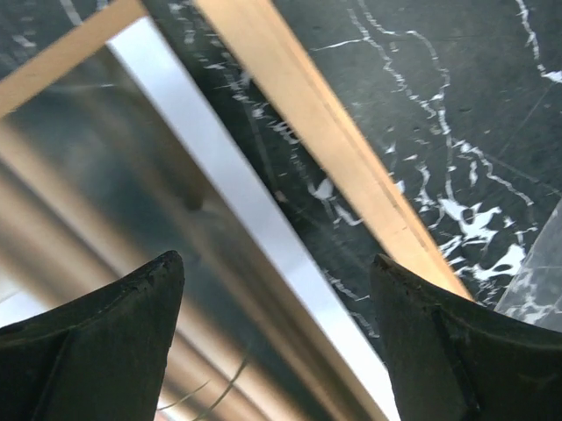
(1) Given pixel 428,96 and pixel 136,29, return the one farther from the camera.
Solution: Pixel 428,96
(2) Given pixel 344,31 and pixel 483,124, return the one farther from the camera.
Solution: Pixel 483,124
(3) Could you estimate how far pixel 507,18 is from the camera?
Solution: Roughly 14.3 cm
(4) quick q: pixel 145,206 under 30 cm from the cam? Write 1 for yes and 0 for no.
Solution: 1
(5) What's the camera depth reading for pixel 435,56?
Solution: Roughly 14.8 cm
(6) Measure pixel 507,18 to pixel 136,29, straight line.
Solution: Roughly 13.7 cm
